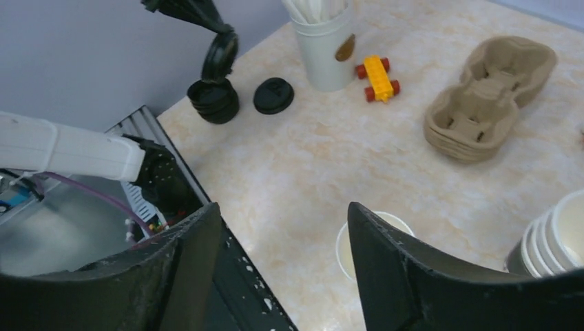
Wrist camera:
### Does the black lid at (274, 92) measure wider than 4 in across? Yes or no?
no

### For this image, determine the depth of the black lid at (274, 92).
Close to 24.4 in.

